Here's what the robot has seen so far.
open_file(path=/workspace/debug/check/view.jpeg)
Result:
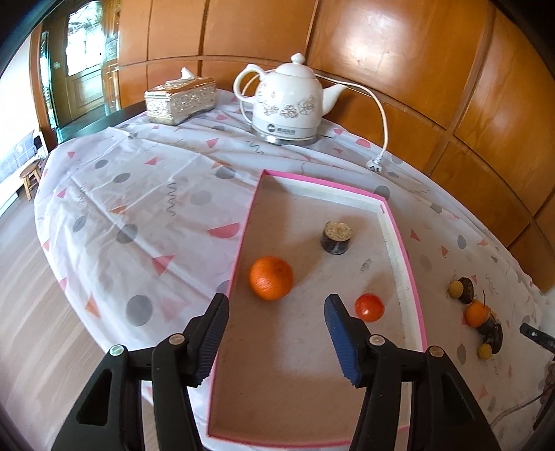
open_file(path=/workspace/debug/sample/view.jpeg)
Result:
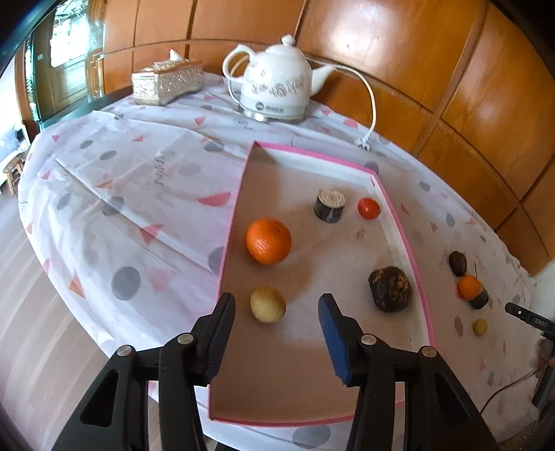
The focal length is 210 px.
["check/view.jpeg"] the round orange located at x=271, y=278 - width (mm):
38
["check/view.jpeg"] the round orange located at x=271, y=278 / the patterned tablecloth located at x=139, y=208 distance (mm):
207
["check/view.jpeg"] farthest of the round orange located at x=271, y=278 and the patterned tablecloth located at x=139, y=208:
patterned tablecloth
